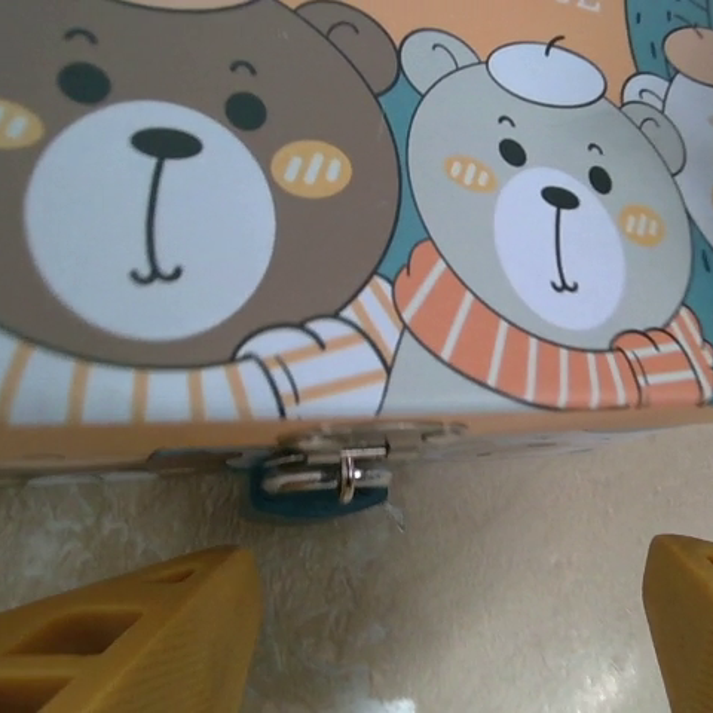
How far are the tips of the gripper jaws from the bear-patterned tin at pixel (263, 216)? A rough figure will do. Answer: Around 62 millimetres, I'd say.
